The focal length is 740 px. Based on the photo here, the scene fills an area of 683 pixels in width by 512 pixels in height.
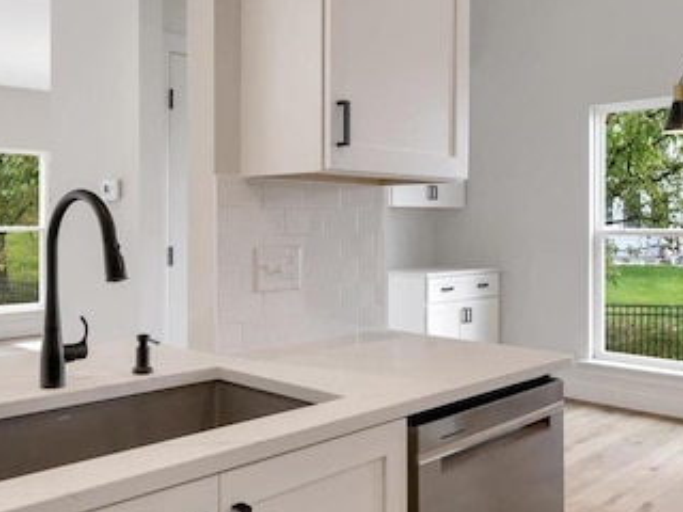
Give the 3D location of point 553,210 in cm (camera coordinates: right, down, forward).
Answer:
(144, -32, 504)

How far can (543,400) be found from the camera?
1.74 metres

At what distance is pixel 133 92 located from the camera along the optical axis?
369 cm

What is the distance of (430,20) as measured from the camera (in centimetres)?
193

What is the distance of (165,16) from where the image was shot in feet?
12.4

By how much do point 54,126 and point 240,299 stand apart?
3.02m

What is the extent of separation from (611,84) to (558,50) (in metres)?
0.47

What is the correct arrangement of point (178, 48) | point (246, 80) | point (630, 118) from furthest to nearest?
point (630, 118), point (178, 48), point (246, 80)

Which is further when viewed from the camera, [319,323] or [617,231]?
[617,231]

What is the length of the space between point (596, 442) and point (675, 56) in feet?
7.58

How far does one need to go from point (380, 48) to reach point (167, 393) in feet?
3.16

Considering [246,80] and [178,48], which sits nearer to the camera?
[246,80]

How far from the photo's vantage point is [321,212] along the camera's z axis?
6.79 feet

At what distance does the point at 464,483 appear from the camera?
1518mm

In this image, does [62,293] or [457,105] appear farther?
[62,293]

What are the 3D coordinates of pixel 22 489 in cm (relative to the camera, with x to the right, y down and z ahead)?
(-40, 29, 91)

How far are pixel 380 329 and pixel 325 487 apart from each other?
1.02 m

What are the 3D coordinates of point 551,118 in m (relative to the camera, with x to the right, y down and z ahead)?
(1.42, -0.94, 5.02)

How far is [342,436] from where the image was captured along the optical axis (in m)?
1.28

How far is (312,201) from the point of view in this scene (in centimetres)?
204

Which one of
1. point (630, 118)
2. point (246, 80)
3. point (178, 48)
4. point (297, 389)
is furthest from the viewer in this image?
point (630, 118)

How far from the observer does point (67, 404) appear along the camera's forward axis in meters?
1.44

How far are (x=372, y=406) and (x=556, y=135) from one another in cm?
405
